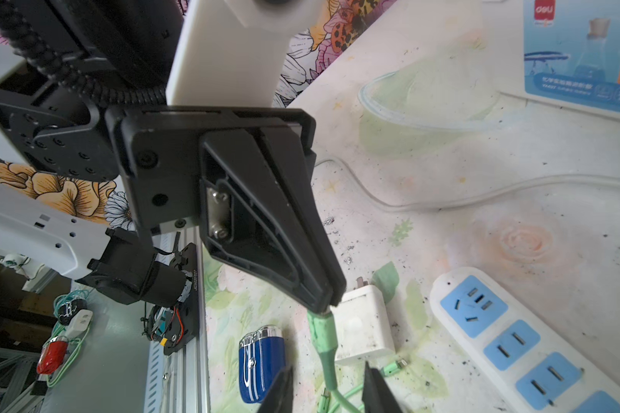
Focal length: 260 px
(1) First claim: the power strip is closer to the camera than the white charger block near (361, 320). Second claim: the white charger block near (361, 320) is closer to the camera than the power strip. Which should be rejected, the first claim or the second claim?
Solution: The second claim.
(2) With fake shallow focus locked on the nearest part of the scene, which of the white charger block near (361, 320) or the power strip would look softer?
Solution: The white charger block.
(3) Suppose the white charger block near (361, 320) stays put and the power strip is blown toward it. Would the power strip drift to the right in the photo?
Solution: No.
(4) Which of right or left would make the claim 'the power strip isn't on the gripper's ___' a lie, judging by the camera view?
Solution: Right.
